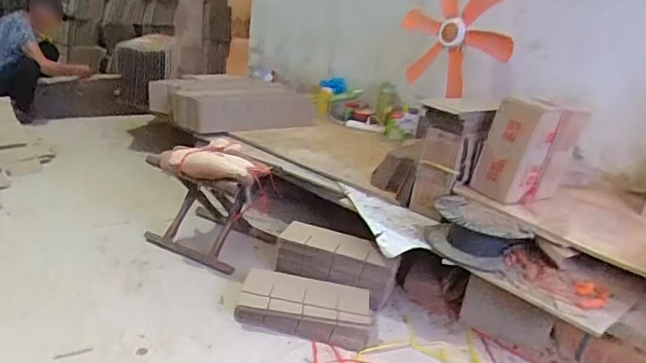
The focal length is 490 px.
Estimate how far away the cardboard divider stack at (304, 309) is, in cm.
132.4
